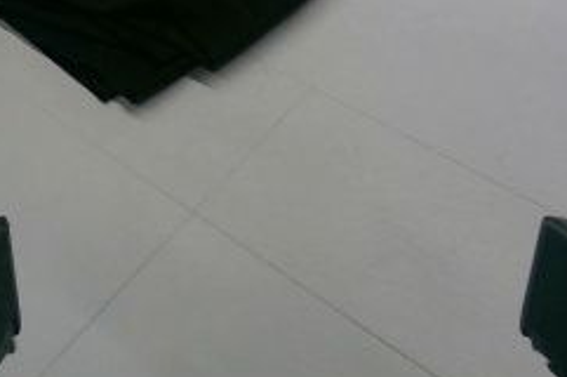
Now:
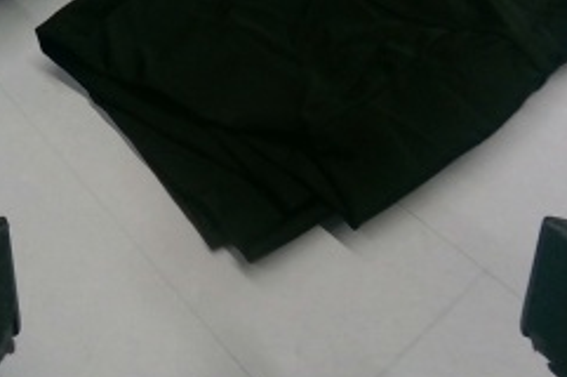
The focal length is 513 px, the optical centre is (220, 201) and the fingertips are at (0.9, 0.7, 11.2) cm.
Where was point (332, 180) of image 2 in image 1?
[192, 37]
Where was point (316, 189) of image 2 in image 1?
[180, 46]
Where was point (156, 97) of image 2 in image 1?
out of view
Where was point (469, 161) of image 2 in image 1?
[294, 19]
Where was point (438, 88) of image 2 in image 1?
out of view
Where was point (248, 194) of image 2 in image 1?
[127, 58]
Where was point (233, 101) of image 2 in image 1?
out of view
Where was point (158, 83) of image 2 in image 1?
out of view
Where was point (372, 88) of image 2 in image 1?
out of view
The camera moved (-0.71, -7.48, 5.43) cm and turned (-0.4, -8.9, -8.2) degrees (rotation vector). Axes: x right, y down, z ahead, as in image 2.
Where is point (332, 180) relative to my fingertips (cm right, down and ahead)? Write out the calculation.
Same point in image 1: (192, 37)
Lens distortion: small
Corrected for the turn = (192, 37) rotated by (0.4, 8.9, 8.2) degrees = (296, 35)
Parallax in y = 35 - 180 = -145 px
Pixels from centre = 35 - 201 = -166 px
Depth = (focal length * move down - pixels from centre * move ahead) / parallax = (513 * (-7.48) - (-166) * 5.43) / (-145) = (-3837.24 - (-901.38)) / (-145) = -2935.86 / (-145) = 20.2 cm
Right of the camera = (x - centre x) * depth / focal length = (332 - 220) * 20.2 / 513 = 4.4 cm
Down from the camera = (y - centre y) * depth / focal length = (180 - 201) * 20.2 / 513 = -0.8 cm
From the fingertips = (right, down, depth) - fingertips = (4.4, -0.8, 20.2) - (0.9, 0.7, 11.2) = (3.5, -1.5, 9.0) cm
Between the fingers? no
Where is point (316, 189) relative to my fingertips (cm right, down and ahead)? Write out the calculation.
Same point in image 1: (180, 46)
Lens distortion: small
Corrected for the turn = (180, 46) rotated by (0.4, 8.9, 8.2) degrees = (283, 43)
Parallax in y = 43 - 189 = -146 px
Pixels from centre = 43 - 201 = -158 px
Depth = (focal length * move down - pixels from centre * move ahead) / parallax = (513 * (-7.48) - (-158) * 5.43) / (-146) = (-3837.24 - (-857.94)) / (-146) = -2979.3 / (-146) = 20.4 cm
Right of the camera = (x - centre x) * depth / focal length = (316 - 220) * 20.4 / 513 = 3.8 cm
Down from the camera = (y - centre y) * depth / focal length = (189 - 201) * 20.4 / 513 = -0.5 cm
From the fingertips = (right, down, depth) - fingertips = (3.8, -0.5, 20.4) - (0.9, 0.7, 11.2) = (2.9, -1.2, 9.2) cm
Between the fingers? no
